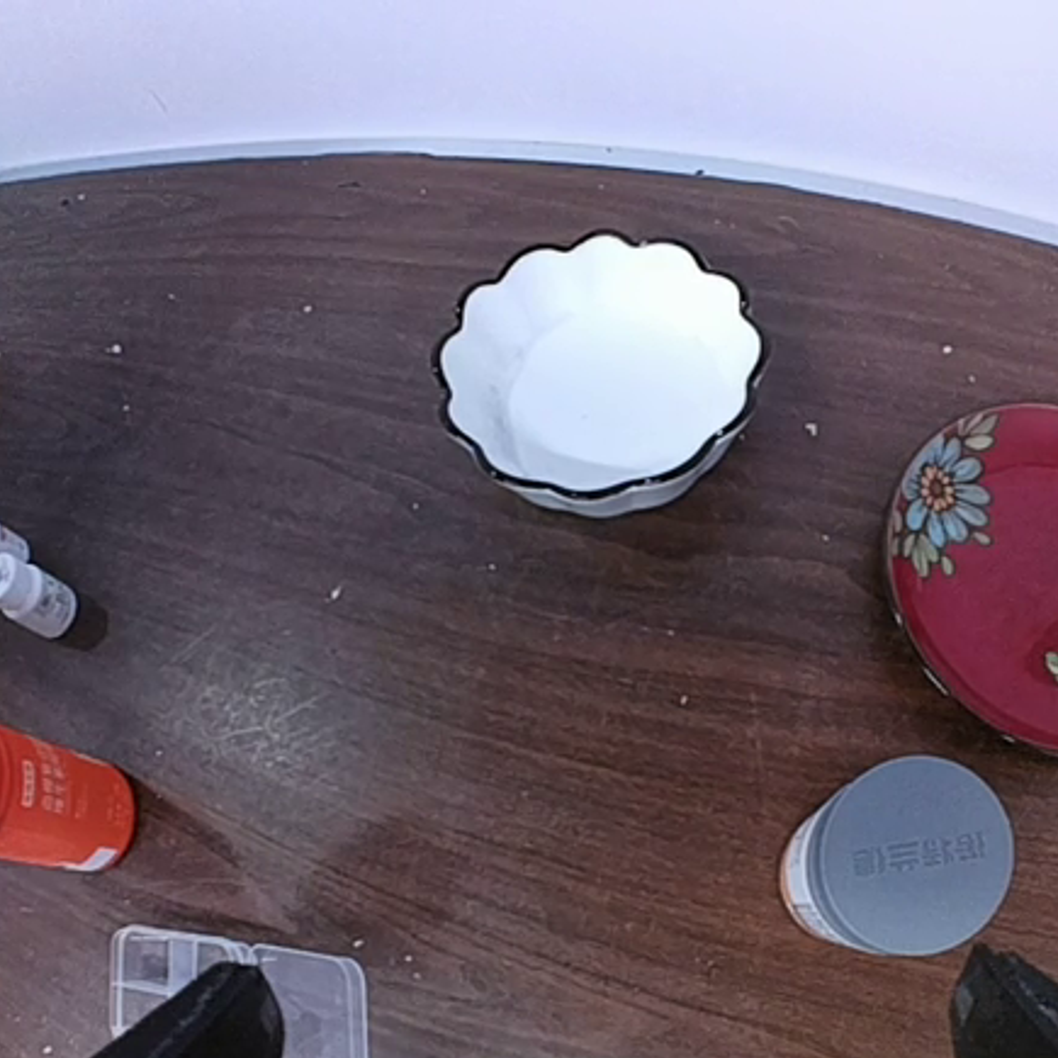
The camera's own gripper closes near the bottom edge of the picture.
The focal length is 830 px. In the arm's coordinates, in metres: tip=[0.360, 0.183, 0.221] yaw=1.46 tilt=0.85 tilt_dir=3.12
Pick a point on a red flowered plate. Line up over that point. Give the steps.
Red flowered plate: at (1054, 570)
Going straight down, the gripper lands at: (674, 965)
Gap right in the picture: about 0.168 m
Gap up in the picture: about 0.144 m
Picture right, in the arm's axes = (cos(yaw), sin(yaw)) = (cos(1.46), sin(1.46)) = (0.111, 0.994)
Picture up, in the arm's axes = (-sin(yaw), cos(yaw)) = (-0.994, 0.111)
Move = gap right * picture right + gap up * picture up = 0.168 * (0.111, 0.994) + 0.144 * (-0.994, 0.111) = (-0.124, 0.183) m
Target = tip + move = (0.360, 0.183) + (-0.124, 0.183) = (0.236, 0.366) m
Distance to move = sqrt((-0.124)^2 + 0.183^2) = 0.221 m
Already lined up (within 0.02 m)? 0.221 >= 0.02, so no
